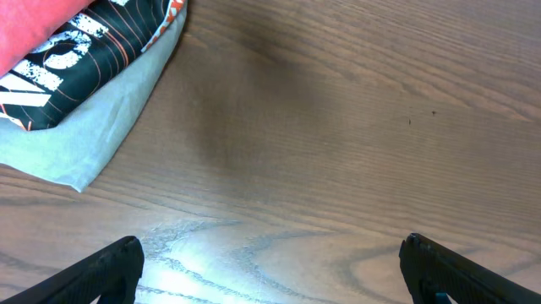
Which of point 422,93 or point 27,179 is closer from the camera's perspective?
point 27,179

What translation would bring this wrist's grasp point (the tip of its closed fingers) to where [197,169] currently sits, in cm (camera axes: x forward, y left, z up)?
(19.3, 7.9, 1.6)

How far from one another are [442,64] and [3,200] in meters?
0.513

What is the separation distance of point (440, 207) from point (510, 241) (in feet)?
0.367

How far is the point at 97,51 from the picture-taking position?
223mm

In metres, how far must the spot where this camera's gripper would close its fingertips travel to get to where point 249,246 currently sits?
0.208

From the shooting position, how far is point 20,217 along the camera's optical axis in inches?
9.97

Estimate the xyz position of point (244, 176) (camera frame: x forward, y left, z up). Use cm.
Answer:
(29.8, 3.1, -2.7)

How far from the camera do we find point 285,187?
305mm

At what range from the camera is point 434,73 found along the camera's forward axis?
0.358 meters

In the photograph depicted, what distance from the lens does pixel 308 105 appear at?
0.320m

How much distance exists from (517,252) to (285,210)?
1.042 feet

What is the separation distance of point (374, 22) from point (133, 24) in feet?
0.918

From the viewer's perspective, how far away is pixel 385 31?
1.149 feet

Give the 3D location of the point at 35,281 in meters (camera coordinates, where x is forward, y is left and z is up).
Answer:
(0.250, 0.219, -0.119)

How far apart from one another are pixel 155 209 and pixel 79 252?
3.08 inches

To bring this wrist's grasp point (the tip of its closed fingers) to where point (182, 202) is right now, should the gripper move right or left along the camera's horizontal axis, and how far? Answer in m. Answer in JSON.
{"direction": "left", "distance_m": 0.093}

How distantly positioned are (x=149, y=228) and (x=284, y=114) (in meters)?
0.186

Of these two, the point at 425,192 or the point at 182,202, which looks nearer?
the point at 182,202

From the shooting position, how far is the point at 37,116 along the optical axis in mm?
209

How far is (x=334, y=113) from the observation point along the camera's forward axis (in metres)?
0.325

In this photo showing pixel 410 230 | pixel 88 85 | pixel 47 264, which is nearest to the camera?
pixel 88 85

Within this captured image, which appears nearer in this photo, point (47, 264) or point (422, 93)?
point (47, 264)

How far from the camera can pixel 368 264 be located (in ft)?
1.032

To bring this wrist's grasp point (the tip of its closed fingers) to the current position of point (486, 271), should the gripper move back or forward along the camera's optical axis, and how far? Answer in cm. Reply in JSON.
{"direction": "back", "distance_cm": 2.9}

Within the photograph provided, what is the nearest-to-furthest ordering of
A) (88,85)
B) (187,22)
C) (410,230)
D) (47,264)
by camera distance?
(88,85), (47,264), (187,22), (410,230)

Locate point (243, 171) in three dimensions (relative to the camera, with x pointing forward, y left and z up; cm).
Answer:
(29.8, 3.3, -2.0)
